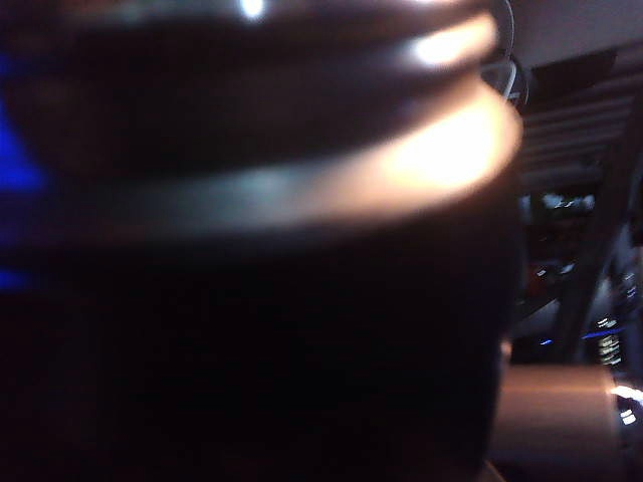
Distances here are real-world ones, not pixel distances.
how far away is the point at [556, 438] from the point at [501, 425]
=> 3 centimetres
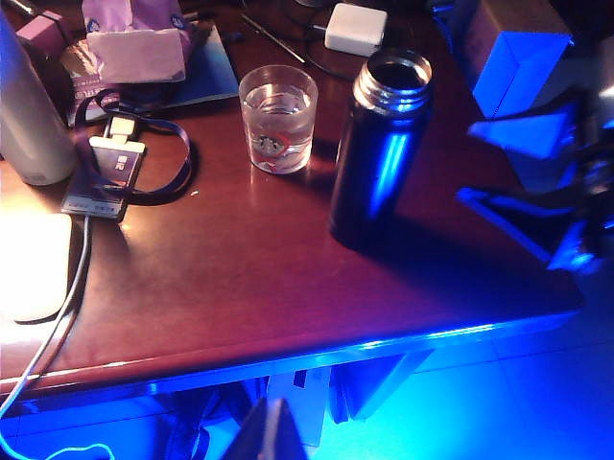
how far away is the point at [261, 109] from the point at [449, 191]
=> 23 centimetres
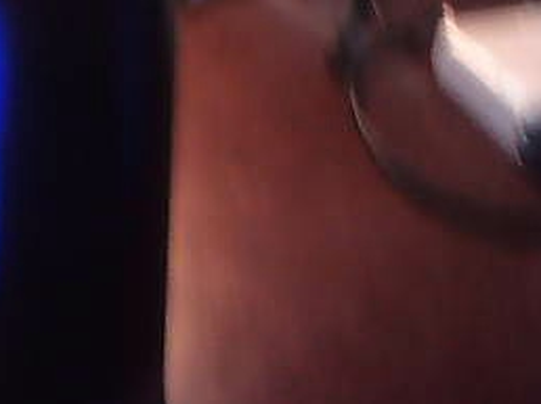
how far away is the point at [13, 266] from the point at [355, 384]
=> 14 centimetres
